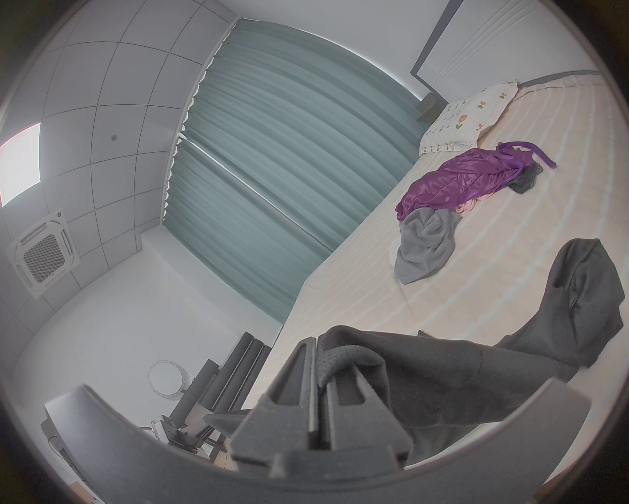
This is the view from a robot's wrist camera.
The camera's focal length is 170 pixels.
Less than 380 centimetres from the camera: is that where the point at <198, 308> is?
yes

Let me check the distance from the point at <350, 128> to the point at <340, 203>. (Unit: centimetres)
70.6 centimetres

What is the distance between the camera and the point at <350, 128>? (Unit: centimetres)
127.8 centimetres

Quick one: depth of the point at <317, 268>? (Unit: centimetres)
160.5 centimetres

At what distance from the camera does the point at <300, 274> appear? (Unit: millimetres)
2130 millimetres

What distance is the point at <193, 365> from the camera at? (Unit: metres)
1.757 metres

